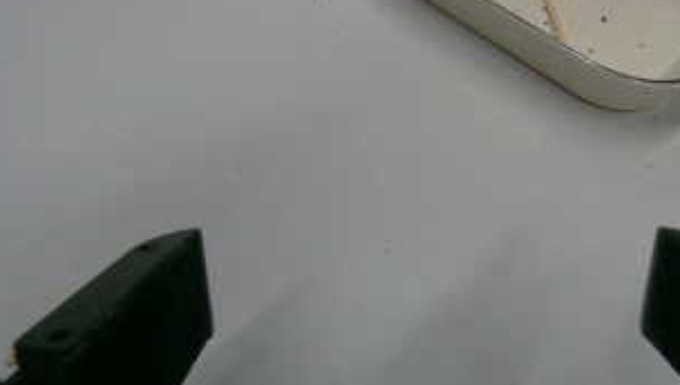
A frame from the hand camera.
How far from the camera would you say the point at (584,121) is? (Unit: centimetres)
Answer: About 16 cm.
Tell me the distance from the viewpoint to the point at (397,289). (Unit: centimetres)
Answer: About 13 cm.
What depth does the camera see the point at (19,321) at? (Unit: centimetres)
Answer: About 12 cm.
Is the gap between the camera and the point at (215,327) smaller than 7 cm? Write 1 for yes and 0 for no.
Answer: 0
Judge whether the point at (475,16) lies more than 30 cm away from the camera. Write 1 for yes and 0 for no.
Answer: 0
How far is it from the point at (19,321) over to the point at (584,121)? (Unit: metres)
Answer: About 0.17 m.
